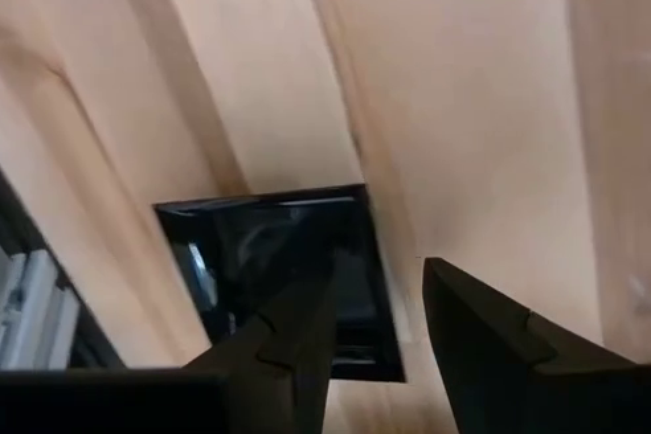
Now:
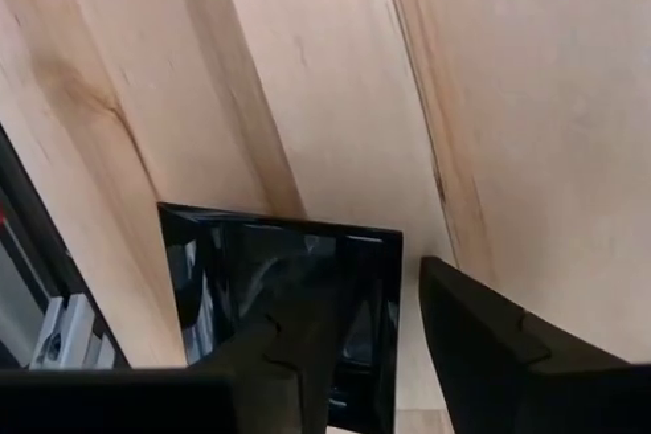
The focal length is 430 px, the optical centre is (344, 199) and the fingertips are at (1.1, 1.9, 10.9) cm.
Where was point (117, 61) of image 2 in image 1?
[59, 29]
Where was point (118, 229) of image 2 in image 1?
[71, 188]
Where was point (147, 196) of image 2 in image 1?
[96, 156]
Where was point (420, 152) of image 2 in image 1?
[336, 114]
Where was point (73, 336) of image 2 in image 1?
[36, 289]
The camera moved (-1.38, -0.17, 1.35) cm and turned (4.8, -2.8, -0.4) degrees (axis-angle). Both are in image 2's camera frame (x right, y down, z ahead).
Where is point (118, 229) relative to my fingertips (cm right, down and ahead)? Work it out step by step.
In image 1: (71, 188)
Lens distortion: small
Corrected for the turn = (71, 188) rotated by (-4.8, 2.8, 0.4) degrees = (99, 222)
Disparity in x = 99 - 118 = -19 px
Pixels from centre = 99 - 344 = -245 px
Depth = (focal length * move right - pixels from centre * move ahead) / disparity = (430 * (-1.38) - (-245) * 1.35) / (-19) = (-593.4 - (-330.75)) / (-19) = -262.65 / (-19) = 13.8 cm
Right of the camera = (x - centre x) * depth / focal length = (118 - 344) * 13.8 / 430 = -7.3 cm
Down from the camera = (y - centre y) * depth / focal length = (229 - 199) * 13.8 / 430 = 1.0 cm
Offset = (right, down, depth) - fingertips = (-7.3, 1.0, 13.8) - (1.1, 1.9, 10.9) = (-8.4, -0.9, 2.9) cm
Would the fingertips close on that exact spot? no
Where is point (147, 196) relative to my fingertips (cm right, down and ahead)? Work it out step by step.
In image 1: (96, 156)
Lens distortion: small
Corrected for the turn = (96, 156) rotated by (-4.8, 2.8, 0.4) degrees = (125, 191)
Disparity in x = 125 - 147 = -22 px
Pixels from centre = 125 - 344 = -219 px
Depth = (focal length * move right - pixels from centre * move ahead) / disparity = (430 * (-1.38) - (-219) * 1.35) / (-22) = (-593.4 - (-295.65)) / (-22) = -297.75 / (-22) = 13.5 cm
Right of the camera = (x - centre x) * depth / focal length = (147 - 344) * 13.5 / 430 = -6.2 cm
Down from the camera = (y - centre y) * depth / focal length = (196 - 199) * 13.5 / 430 = -0.1 cm
Offset = (right, down, depth) - fingertips = (-6.2, -0.1, 13.5) - (1.1, 1.9, 10.9) = (-7.3, -2.0, 2.6) cm
Would the fingertips close on that exact spot? no
